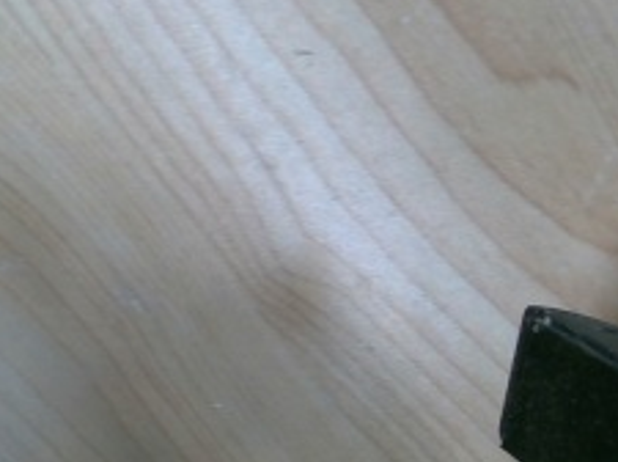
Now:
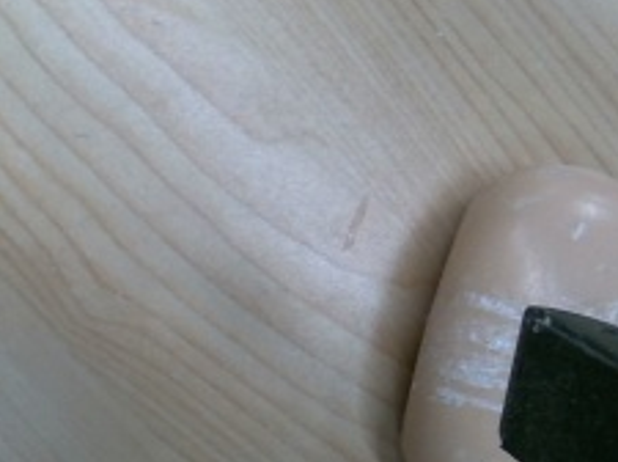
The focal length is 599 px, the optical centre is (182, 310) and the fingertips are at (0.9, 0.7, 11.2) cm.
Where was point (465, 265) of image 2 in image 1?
out of view
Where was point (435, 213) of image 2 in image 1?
out of view
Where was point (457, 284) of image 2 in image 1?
out of view
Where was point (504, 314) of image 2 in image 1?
out of view
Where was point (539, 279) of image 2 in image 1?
out of view
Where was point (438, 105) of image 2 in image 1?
out of view
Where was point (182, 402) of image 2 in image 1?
[377, 378]
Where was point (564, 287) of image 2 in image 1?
out of view
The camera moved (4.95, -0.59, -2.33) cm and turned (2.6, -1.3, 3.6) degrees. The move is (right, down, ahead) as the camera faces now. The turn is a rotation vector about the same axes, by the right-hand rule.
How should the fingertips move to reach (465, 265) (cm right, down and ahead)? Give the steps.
In image 1: out of view, so can't triangulate
Depth ≈ 14.6 cm
Right of the camera = (x - centre x) * depth / focal length = (465 - 182) * 14.6 / 599 = 6.9 cm
Down from the camera = (y - centre y) * depth / focal length = (265 - 310) * 14.6 / 599 = -1.1 cm
From the fingertips = (right, down, depth) - fingertips = (6.9, -1.1, 14.6) - (0.9, 0.7, 11.2) = (6.0, -1.8, 3.4) cm
Between the fingers? no
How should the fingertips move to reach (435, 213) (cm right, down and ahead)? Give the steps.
In image 1: out of view, so can't triangulate
Depth ≈ 15.8 cm
Right of the camera = (x - centre x) * depth / focal length = (435 - 182) * 15.8 / 599 = 6.7 cm
Down from the camera = (y - centre y) * depth / focal length = (213 - 310) * 15.8 / 599 = -2.6 cm
From the fingertips = (right, down, depth) - fingertips = (6.7, -2.6, 15.8) - (0.9, 0.7, 11.2) = (5.8, -3.3, 4.6) cm
Between the fingers? no
